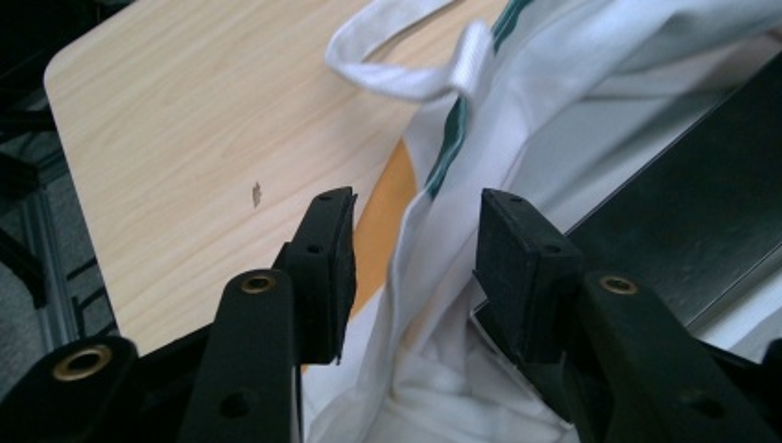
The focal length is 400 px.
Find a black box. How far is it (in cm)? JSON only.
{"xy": [681, 240], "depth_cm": 14.1}
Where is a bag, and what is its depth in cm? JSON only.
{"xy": [554, 102], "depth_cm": 17.7}
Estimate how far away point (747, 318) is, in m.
0.159
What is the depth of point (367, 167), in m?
0.238
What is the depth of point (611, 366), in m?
0.061
